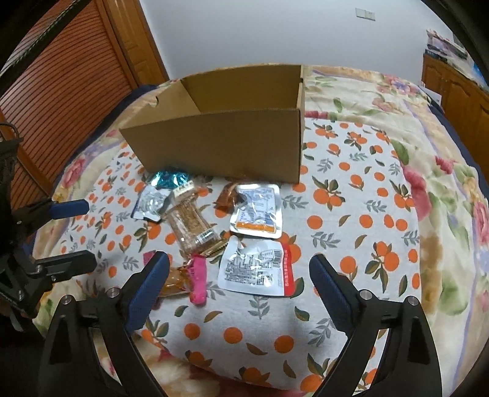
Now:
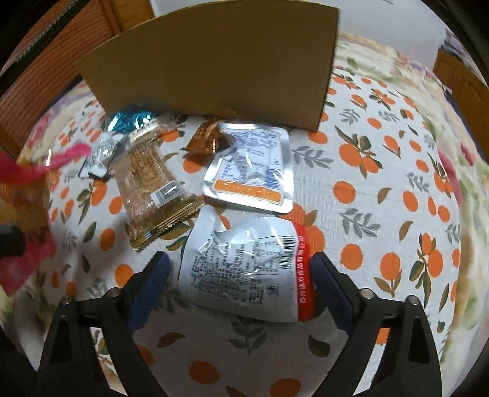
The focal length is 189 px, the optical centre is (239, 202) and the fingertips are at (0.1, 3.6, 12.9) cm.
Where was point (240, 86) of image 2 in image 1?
[247, 160]
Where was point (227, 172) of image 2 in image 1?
[243, 217]
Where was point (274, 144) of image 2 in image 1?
[270, 197]
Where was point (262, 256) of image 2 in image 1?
[263, 260]
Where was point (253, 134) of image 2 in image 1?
[257, 191]
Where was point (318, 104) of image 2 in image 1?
[296, 168]
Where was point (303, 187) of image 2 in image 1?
[288, 222]
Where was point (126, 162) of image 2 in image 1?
[177, 214]
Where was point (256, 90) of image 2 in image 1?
[257, 162]
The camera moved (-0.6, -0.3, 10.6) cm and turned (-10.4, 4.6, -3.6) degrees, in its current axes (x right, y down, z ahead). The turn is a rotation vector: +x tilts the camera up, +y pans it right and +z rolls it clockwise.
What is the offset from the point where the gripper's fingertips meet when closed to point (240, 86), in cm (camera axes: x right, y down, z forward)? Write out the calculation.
In image 1: (247, 160)
Lens distortion: too large to triangulate
Estimated depth ≈ 14.5 cm
Right of the camera ≈ 0.1 cm
Down from the camera ≈ -10.4 cm
Offset = (right, down, depth) − fingertips = (0.1, -10.4, 14.5) − (0.1, 3.6, 12.9) = (0.0, -14.0, 1.6) cm
Is that point where the fingertips would close? no
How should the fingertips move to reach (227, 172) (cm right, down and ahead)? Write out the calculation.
In image 1: (243, 217)
Lens distortion: too large to triangulate
Estimated depth ≈ 14.0 cm
Right of the camera = (x − centre x) × depth ÷ focal length = (227 − 239) × 14.0 ÷ 189 = -0.9 cm
Down from the camera = (y − centre y) × depth ÷ focal length = (172 − 202) × 14.0 ÷ 189 = -2.2 cm
Offset = (right, down, depth) − fingertips = (-0.9, -2.2, 14.0) − (0.1, 3.6, 12.9) = (-1.0, -5.8, 1.1) cm
Is that point where the fingertips would close? no
